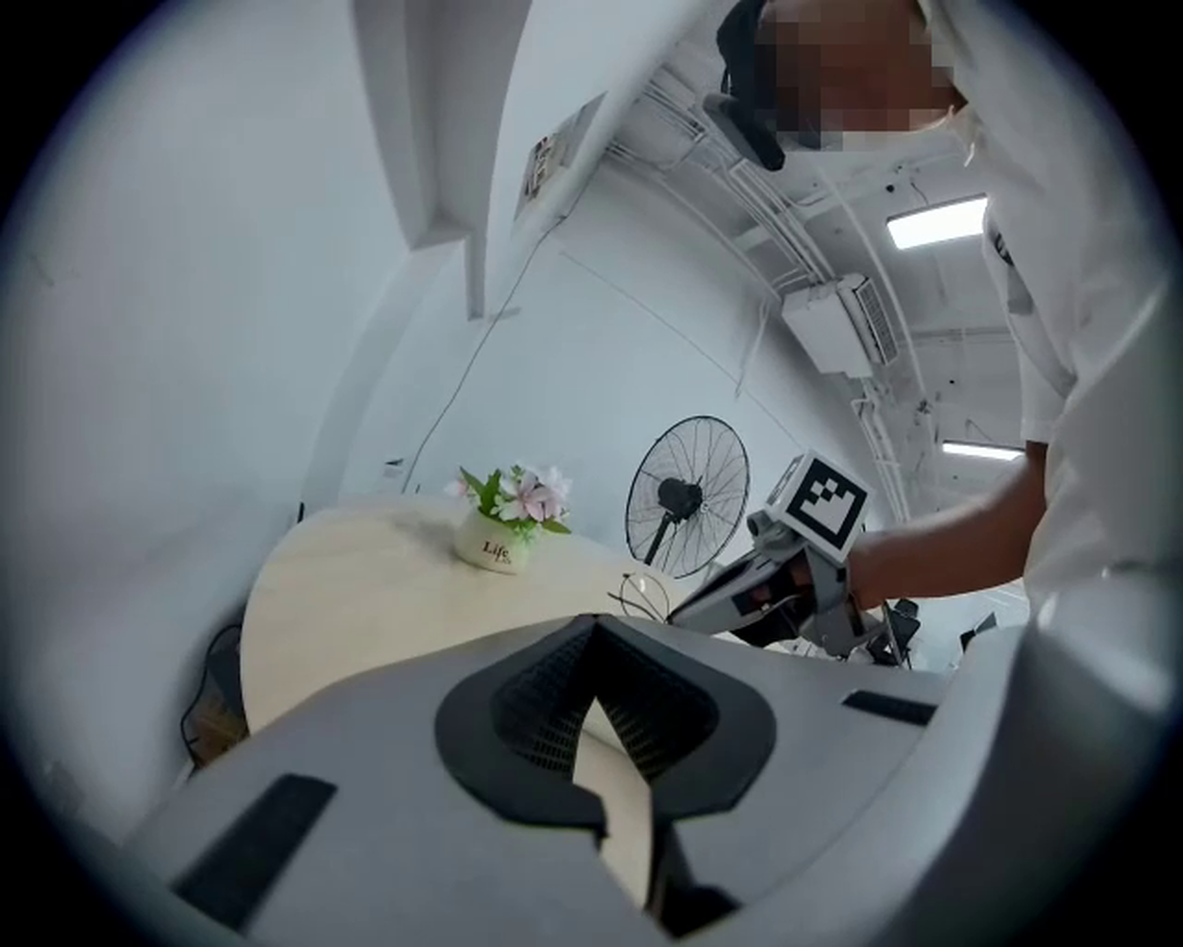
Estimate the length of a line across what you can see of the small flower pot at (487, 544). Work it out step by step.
Real span ~ 12.3 cm
Edges: (457, 530), (528, 561)
Span in the image = sqrt((528 - 457)**2 + (561 - 530)**2) = 77 px
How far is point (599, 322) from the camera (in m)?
1.600
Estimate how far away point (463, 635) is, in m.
0.234
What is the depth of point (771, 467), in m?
2.346
